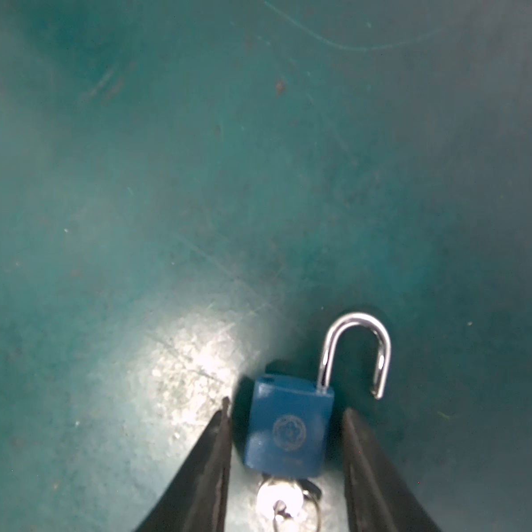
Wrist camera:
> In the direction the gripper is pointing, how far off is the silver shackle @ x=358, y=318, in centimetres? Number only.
1.6
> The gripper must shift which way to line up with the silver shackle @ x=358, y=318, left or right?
right
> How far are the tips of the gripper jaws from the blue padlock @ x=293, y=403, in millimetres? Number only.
10
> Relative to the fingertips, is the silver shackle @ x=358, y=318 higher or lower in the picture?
higher
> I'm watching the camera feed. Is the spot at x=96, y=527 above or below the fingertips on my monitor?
below
